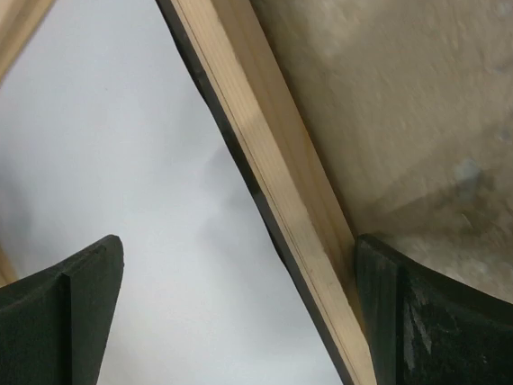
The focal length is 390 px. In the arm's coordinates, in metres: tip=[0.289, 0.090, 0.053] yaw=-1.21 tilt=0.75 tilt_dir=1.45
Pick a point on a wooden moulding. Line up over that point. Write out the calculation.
Wooden moulding: at (211, 5)
Spot straight below the gripper: (287, 203)
Offset right in the image ≈ -0.015 m
Offset up in the image ≈ 0.080 m
Image right, in the arm's axes = (cos(yaw), sin(yaw)) = (cos(-1.21), sin(-1.21)) = (0.353, -0.936)
Image up, in the arm's axes = (-sin(yaw), cos(yaw)) = (0.936, 0.353)
Move = offset right × image right + offset up × image up = -0.015 × (0.353, -0.936) + 0.080 × (0.936, 0.353) = (0.070, 0.042) m
New position = tip + move = (0.289, 0.090) + (0.070, 0.042) = (0.359, 0.132) m
Length of the move = √(0.070² + 0.042²) = 0.082 m
Already lined up (within 0.02 m)? 0.082 ≥ 0.02, so no
